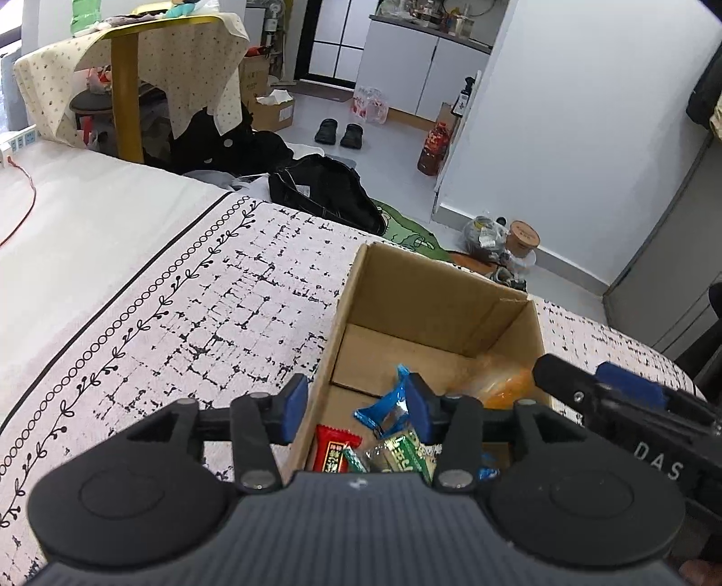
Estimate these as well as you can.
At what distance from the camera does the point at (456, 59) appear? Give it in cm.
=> About 173.7 centimetres
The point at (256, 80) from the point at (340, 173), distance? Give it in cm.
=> About 101.7 centimetres
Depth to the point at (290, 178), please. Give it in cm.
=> About 92.9 centimetres
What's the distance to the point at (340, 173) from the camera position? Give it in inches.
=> About 40.9 inches
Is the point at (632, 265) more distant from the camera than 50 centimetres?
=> Yes
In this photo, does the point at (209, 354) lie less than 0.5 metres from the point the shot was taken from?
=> Yes
